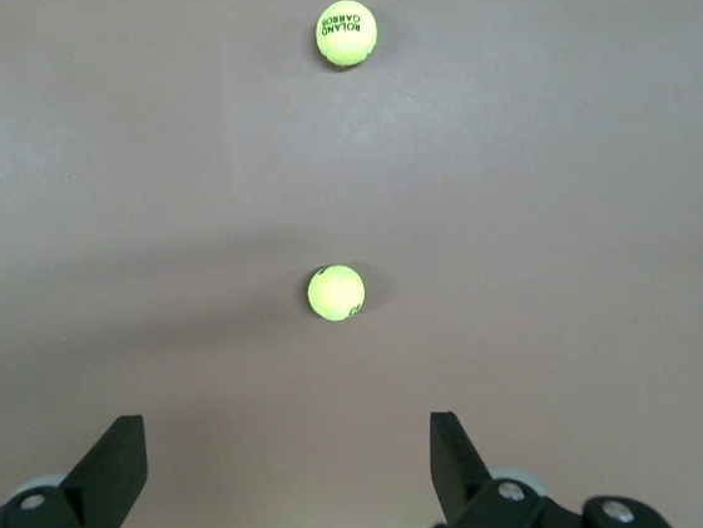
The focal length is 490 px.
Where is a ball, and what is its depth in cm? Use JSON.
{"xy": [346, 24], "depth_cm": 52.6}
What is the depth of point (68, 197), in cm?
60.0
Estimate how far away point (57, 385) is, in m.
0.646
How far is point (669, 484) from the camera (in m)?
0.689
